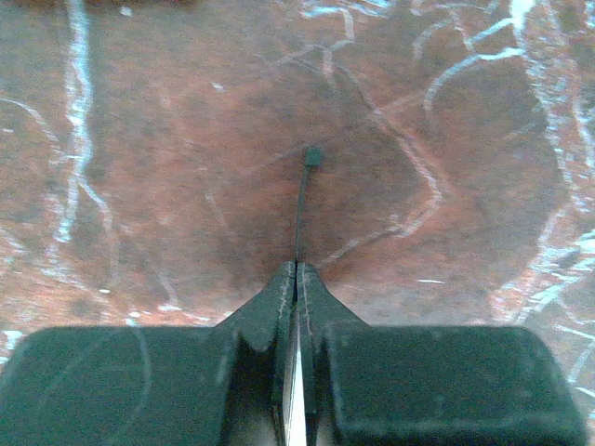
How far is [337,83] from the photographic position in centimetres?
14.1

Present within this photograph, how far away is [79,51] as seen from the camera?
0.137 meters

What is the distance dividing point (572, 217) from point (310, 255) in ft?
0.363

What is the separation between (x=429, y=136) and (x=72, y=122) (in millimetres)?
141

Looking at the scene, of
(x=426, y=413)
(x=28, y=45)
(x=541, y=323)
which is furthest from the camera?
(x=541, y=323)

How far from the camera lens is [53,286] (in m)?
0.151

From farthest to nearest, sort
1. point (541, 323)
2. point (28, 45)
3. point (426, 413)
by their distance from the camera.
1. point (541, 323)
2. point (28, 45)
3. point (426, 413)

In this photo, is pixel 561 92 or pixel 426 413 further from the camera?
pixel 561 92

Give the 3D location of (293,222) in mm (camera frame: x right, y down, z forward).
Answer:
(-3, -1, 149)

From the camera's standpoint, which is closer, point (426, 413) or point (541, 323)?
point (426, 413)

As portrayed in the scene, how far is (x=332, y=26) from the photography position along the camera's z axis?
0.138 metres

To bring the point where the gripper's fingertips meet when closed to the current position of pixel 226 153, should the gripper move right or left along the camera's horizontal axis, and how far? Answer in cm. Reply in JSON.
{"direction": "left", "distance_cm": 2.3}

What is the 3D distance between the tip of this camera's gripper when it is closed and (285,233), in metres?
0.015

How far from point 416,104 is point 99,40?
124mm

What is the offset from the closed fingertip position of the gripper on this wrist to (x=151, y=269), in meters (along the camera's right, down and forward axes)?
(-0.056, 0.000, 0.002)

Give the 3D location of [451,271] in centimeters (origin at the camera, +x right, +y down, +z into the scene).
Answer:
(6.4, 1.9, 15.3)

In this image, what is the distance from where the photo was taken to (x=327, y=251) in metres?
0.151

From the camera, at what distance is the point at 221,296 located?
0.153 meters

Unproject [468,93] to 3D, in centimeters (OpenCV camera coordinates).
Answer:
(6.6, -5.2, 14.2)

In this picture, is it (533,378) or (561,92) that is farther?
(561,92)

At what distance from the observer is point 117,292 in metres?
0.152

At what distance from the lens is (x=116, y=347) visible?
1.28 inches

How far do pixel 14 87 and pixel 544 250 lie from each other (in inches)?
8.76

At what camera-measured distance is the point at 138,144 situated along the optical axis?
14.3 cm

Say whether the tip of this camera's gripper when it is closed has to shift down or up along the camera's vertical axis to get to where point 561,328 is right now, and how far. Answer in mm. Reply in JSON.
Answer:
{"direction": "down", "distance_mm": 27}

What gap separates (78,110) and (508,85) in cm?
16.8

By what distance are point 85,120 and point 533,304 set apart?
0.200 meters
